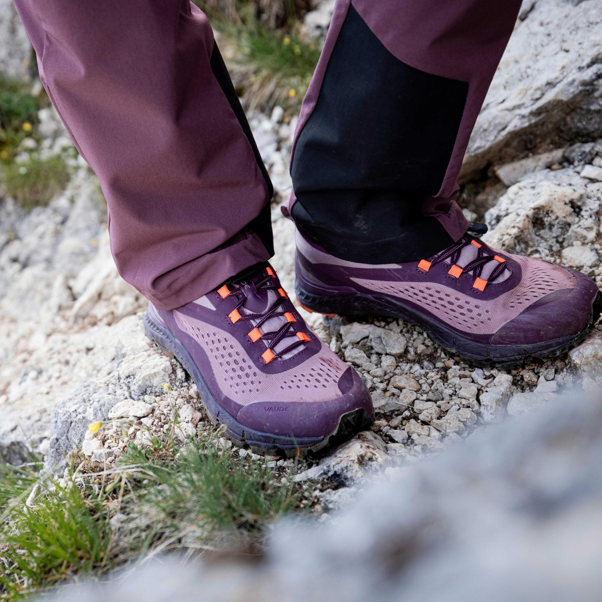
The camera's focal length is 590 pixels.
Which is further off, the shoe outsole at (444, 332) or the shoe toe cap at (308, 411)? The shoe outsole
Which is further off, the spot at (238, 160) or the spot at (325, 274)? The spot at (325, 274)
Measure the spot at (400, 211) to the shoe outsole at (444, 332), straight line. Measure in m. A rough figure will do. 0.11 meters
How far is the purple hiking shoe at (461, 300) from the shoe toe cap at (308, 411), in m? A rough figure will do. 0.17 meters
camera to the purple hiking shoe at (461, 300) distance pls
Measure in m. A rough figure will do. 0.50 meters
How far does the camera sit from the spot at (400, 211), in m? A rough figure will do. 0.50 meters
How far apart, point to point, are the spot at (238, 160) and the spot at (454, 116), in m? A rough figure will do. 0.17 meters
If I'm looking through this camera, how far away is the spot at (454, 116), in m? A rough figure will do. 0.45 meters
